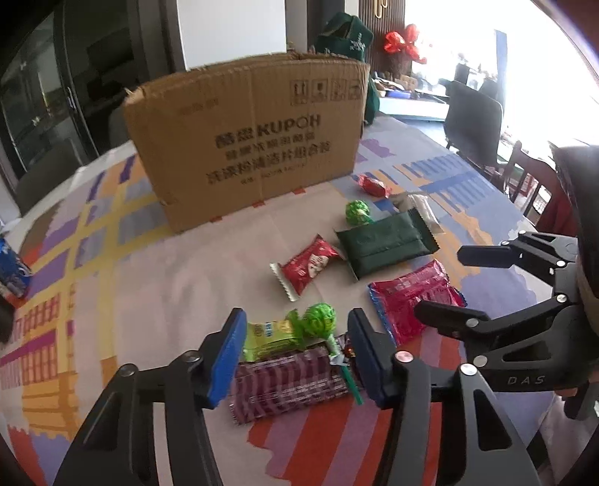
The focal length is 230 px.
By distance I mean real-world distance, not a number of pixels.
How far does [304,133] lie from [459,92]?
4.359ft

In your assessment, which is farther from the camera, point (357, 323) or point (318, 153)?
point (318, 153)

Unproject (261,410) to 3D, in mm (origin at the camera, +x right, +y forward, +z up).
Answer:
(-23, 125, -102)

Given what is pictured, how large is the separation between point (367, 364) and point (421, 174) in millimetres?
314

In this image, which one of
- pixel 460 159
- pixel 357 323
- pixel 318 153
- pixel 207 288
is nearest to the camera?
pixel 357 323

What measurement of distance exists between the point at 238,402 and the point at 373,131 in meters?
0.465

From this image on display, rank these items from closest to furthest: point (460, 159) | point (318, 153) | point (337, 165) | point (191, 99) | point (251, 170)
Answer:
point (191, 99)
point (251, 170)
point (318, 153)
point (337, 165)
point (460, 159)

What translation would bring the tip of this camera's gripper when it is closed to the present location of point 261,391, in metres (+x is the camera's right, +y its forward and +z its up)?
(-0.023, 0.001, -0.056)

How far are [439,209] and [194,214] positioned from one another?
28.7 cm

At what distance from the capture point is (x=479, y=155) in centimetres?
96.2

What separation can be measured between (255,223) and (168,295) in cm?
11.3

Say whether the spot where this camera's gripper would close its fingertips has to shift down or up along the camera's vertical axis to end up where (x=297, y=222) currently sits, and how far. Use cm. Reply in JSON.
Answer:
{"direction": "up", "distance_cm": 6.7}

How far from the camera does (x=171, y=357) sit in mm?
149

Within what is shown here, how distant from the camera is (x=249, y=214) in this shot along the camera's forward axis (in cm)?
24.2

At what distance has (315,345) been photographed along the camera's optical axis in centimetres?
15.2

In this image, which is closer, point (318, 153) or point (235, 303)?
point (235, 303)

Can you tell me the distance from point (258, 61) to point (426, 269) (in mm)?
325

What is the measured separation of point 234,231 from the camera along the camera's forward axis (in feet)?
0.746

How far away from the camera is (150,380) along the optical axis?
2.47 inches

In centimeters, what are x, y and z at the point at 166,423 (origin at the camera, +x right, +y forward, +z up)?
(-3.5, 4.2, -4.6)

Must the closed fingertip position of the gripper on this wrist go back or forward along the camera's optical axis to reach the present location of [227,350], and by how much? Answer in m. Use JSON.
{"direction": "back", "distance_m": 0.047}

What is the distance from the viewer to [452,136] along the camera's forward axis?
108.0 cm

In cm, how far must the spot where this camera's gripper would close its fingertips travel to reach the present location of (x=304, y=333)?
2.9

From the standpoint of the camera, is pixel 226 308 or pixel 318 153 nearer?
pixel 226 308

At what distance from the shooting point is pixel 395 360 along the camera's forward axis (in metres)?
0.070

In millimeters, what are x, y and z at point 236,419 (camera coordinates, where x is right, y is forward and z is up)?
(-40, 121, -111)

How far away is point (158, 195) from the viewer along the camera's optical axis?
0.178 m
